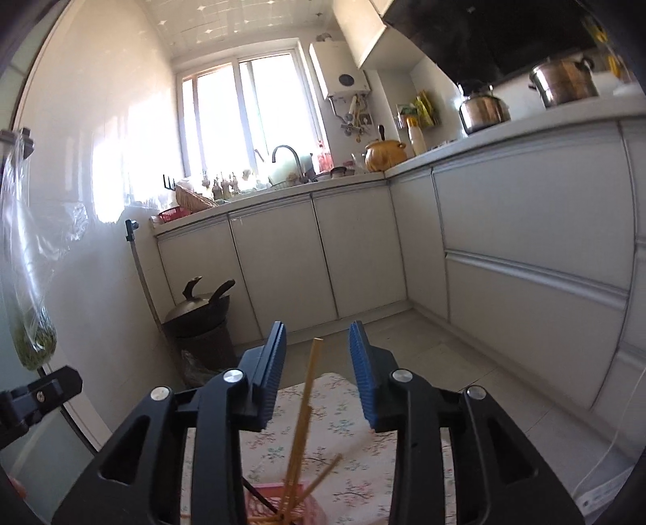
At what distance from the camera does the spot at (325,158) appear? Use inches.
Roughly 66in.
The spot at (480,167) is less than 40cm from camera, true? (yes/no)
No.
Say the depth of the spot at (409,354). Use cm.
Roughly 98cm.
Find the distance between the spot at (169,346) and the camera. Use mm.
Roughly 760mm.
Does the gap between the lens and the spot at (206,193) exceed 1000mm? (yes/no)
Yes.
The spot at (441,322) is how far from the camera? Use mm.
Roughly 1053mm.
